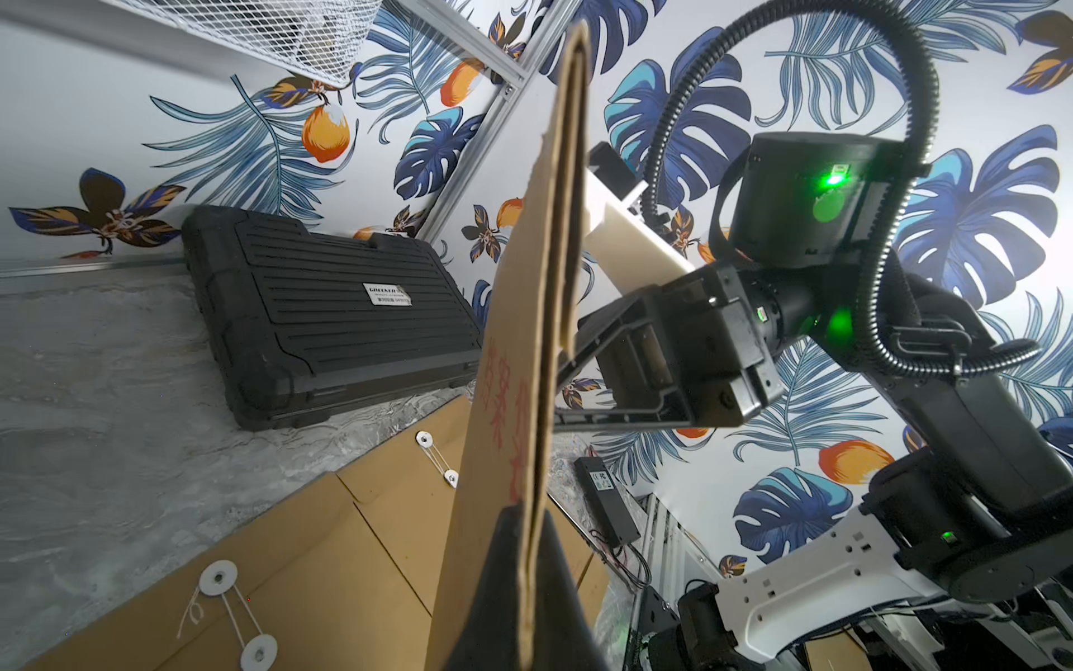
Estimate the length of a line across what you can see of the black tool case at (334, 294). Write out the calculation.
Real span ≈ 36.1 cm
Edges: (208, 327), (443, 266)
Apparent span = √((443 − 208)² + (327 − 266)²) = 243 px
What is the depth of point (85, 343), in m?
0.351
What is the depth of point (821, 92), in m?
0.562
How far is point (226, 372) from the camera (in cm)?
38.8
